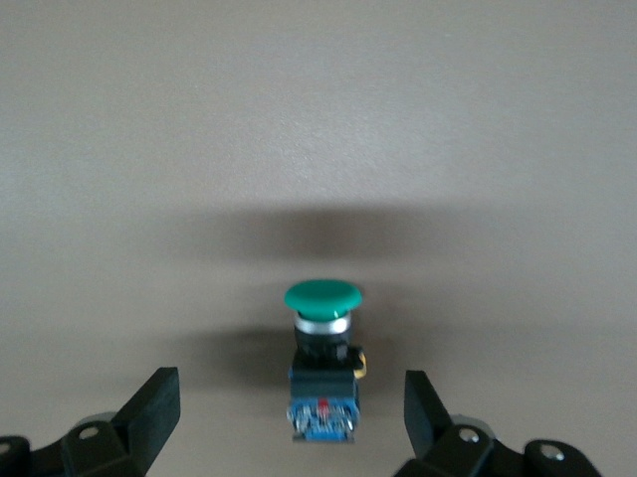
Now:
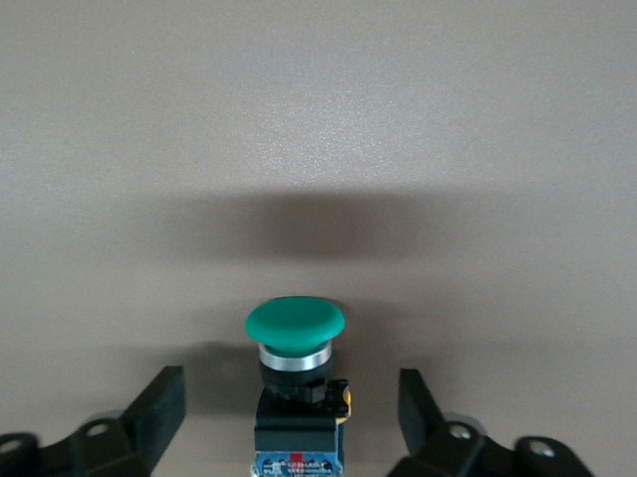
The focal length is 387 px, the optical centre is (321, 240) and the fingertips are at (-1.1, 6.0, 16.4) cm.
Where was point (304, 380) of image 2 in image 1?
[330, 341]
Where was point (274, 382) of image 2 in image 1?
[306, 342]
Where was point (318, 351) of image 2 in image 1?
[341, 318]
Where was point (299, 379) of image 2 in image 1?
[326, 340]
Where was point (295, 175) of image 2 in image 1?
[322, 182]
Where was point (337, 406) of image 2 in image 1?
[356, 364]
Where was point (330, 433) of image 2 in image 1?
[350, 383]
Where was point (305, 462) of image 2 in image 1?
[329, 406]
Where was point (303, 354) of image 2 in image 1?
[329, 319]
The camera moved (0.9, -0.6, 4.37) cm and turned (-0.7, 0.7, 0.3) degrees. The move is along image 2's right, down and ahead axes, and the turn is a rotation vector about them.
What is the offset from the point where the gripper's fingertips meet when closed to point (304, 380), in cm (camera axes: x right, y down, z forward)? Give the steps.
Match in image 1: (330, 341)
Lens distortion: small
Without the rotation = (330, 341) rotated by (0.7, -0.7, -0.3) degrees = (326, 336)
Parallax in y = 336 - 380 = -44 px
Pixels from centre = 336 - 240 = 96 px
Depth = (focal length × move down - pixels from centre × move ahead) / parallax = (387 × (-0.6) - 96 × 4.37) / (-44) = (-232.2 - 419.52) / (-44) = -651.72 / (-44) = 14.8 cm
Right of the camera = (x - centre x) × depth / focal length = (304 - 321) × 14.8 / 387 = -0.7 cm
Down from the camera = (y - centre y) × depth / focal length = (380 - 240) × 14.8 / 387 = 5.4 cm
Offset = (right, down, depth) - fingertips = (-0.7, 5.4, 14.8) - (-1.1, 6.0, 16.4) = (0.4, -0.6, -1.6) cm
Between the fingers? yes
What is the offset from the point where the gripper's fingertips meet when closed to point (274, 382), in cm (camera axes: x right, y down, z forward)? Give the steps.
Match in image 1: (306, 342)
Lens distortion: small
Without the rotation = (306, 342) rotated by (0.7, -0.7, -0.3) degrees = (302, 337)
Parallax in y = 337 - 382 = -45 px
Pixels from centre = 337 - 240 = 97 px
Depth = (focal length × move down - pixels from centre × move ahead) / parallax = (387 × (-0.6) - 97 × 4.37) / (-45) = (-232.2 - 423.89) / (-45) = -656.09 / (-45) = 14.6 cm
Right of the camera = (x - centre x) × depth / focal length = (274 - 321) × 14.6 / 387 = -1.8 cm
Down from the camera = (y - centre y) × depth / focal length = (382 - 240) × 14.6 / 387 = 5.4 cm
Offset = (right, down, depth) - fingertips = (-1.8, 5.4, 14.6) - (-1.1, 6.0, 16.4) = (-0.7, -0.6, -1.8) cm
Between the fingers? yes
